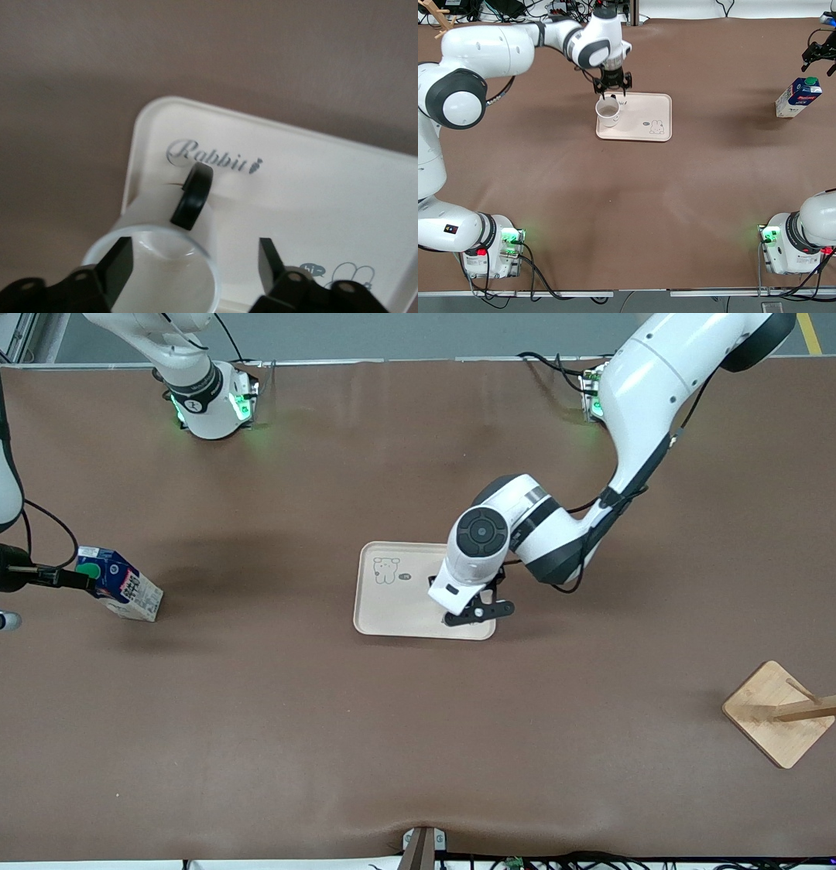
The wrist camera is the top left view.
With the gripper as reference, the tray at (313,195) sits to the right.
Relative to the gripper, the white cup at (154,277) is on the left.
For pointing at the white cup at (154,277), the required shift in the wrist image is down.
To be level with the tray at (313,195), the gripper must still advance 7.7 cm.
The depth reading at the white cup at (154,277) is 23.0 cm.
